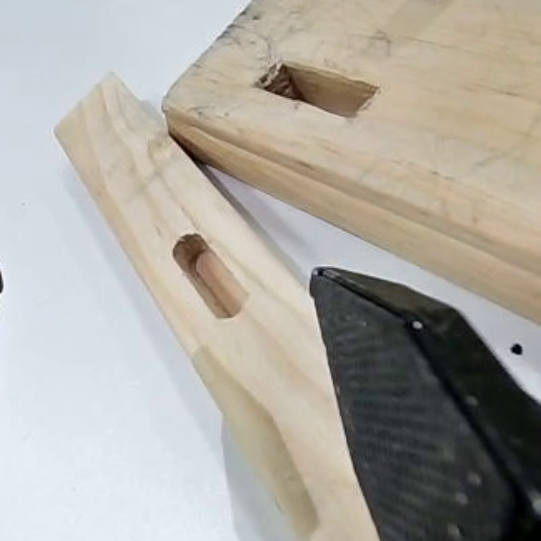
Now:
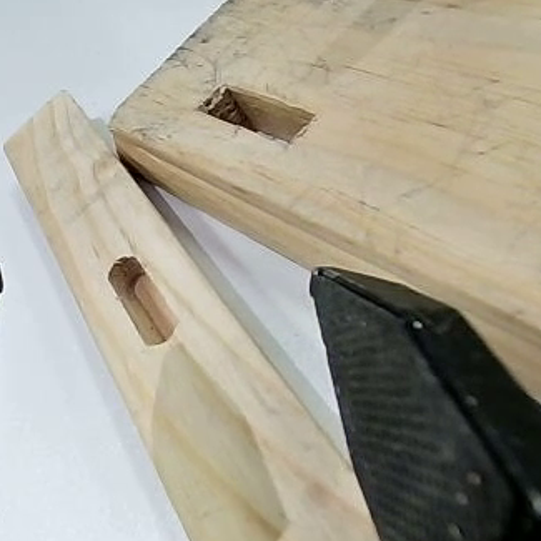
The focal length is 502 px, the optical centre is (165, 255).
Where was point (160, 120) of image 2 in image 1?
[216, 98]
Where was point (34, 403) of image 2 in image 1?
[99, 378]
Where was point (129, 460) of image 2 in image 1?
[197, 430]
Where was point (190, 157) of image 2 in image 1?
[249, 134]
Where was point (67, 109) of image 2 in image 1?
[116, 91]
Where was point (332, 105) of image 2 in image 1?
[396, 77]
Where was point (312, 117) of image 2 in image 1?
[375, 90]
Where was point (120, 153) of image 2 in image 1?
[172, 134]
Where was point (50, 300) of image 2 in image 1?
[108, 279]
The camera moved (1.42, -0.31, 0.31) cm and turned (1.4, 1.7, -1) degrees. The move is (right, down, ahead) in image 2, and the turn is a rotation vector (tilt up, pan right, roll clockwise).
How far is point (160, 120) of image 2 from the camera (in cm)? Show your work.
In image 1: (216, 98)
Lens distortion: small
With the camera's turn undone = (216, 98) rotated by (-1.4, -1.7, 1) degrees = (203, 113)
Disparity in x = 203 - 160 = 43 px
Pixels from centre = 203 - 165 = 38 px
Depth = (focal length * move right - pixels from centre * move ahead) / disparity = (502 * 1.42 - 38 * 0.31) / 43 = (712.84 - 11.78) / 43 = 701.06 / 43 = 16.3 cm
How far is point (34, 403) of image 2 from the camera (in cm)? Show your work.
In image 1: (99, 378)
Lens distortion: small
With the camera's turn undone = (99, 378) rotated by (-1.4, -1.7, 1) degrees = (81, 390)
Disparity in x = 81 - 34 = 47 px
Pixels from centre = 81 - 165 = -84 px
Depth = (focal length * move right - pixels from centre * move ahead) / disparity = (502 * 1.42 - (-84) * 0.31) / 47 = (712.84 - (-26.04)) / 47 = 738.88 / 47 = 15.7 cm
